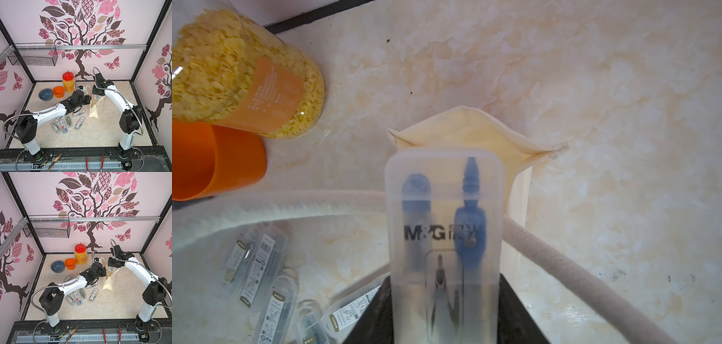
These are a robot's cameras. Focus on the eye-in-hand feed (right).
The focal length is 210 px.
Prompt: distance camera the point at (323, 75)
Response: 34.1 centimeters.

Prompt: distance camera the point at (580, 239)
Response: 25.7 centimeters.

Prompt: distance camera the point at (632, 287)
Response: 24.4 centimeters.

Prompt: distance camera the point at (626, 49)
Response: 25.6 centimeters.

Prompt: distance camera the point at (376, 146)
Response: 31.6 centimeters.

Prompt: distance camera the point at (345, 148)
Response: 32.6 centimeters.

